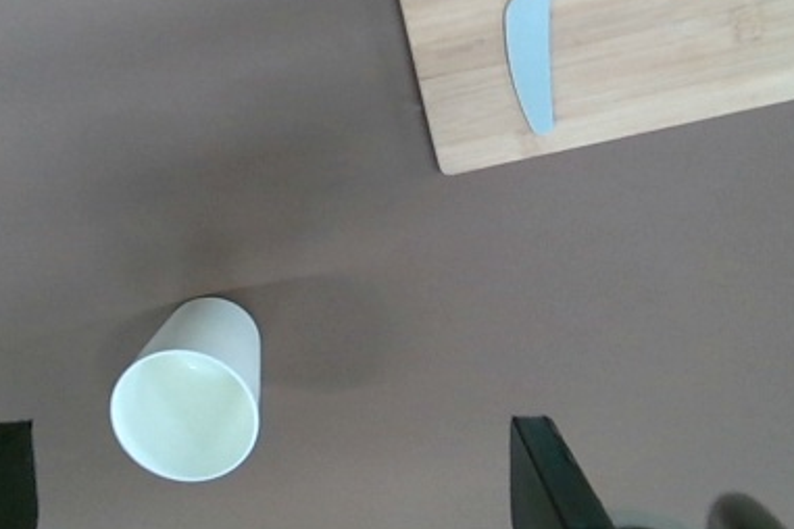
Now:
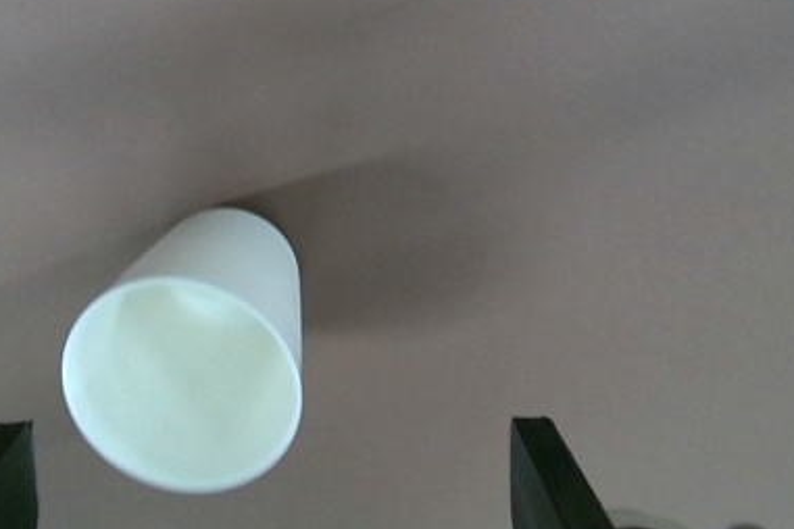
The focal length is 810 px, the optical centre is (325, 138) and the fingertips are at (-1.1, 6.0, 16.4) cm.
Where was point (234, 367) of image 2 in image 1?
[214, 403]
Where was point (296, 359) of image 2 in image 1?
[256, 400]
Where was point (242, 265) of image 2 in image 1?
[225, 340]
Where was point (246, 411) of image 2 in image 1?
[222, 432]
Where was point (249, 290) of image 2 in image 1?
[228, 357]
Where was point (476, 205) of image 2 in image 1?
[381, 310]
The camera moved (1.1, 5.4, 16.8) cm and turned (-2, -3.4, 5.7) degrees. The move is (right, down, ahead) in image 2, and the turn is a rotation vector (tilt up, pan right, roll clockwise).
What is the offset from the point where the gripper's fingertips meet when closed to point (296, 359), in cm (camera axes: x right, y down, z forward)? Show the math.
Same point in image 1: (256, 400)
Lens distortion: small
With the camera's turn undone = (256, 400) rotated by (2, 3.4, -5.7) degrees = (329, 372)
Parallax in x = 329 − 296 = 33 px
Pixels from centre = 329 − 325 = 4 px
Depth = (focal length × move right − pixels from centre × move ahead) ÷ parallax = (810 × 1.1 − 4 × 16.8) ÷ 33 = (891 − 67.2) ÷ 33 = 823.8 ÷ 33 = 25.0 cm
Right of the camera = (x − centre x) × depth ÷ focal length = (296 − 325) × 25.0 ÷ 810 = -0.9 cm
Down from the camera = (y − centre y) × depth ÷ focal length = (359 − 138) × 25.0 ÷ 810 = 6.8 cm
From the fingertips = (right, down, depth) − fingertips = (-0.9, 6.8, 25.0) − (-1.1, 6.0, 16.4) = (0.2, 0.8, 8.6) cm
Is that point where the fingertips would close? no
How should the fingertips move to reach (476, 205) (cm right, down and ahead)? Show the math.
Same point in image 1: (381, 310)
Lens distortion: small
With the camera's turn undone = (381, 310) rotated by (2, 3.4, -5.7) degrees = (444, 273)
Parallax in y = 273 − 205 = 68 px
Pixels from centre = 273 − 138 = 135 px
Depth = (focal length × move down − pixels from centre × move ahead) ÷ parallax = (810 × 5.4 − 135 × 16.8) ÷ 68 = (4374 − 2268) ÷ 68 = 2106 ÷ 68 = 31.0 cm
Right of the camera = (x − centre x) × depth ÷ focal length = (476 − 325) × 31.0 ÷ 810 = 5.8 cm
Down from the camera = (y − centre y) × depth ÷ focal length = (205 − 138) × 31.0 ÷ 810 = 2.6 cm
From the fingertips = (right, down, depth) − fingertips = (5.8, 2.6, 31.0) − (-1.1, 6.0, 16.4) = (6.9, -3.4, 14.6) cm
Is that point where the fingertips would close? no
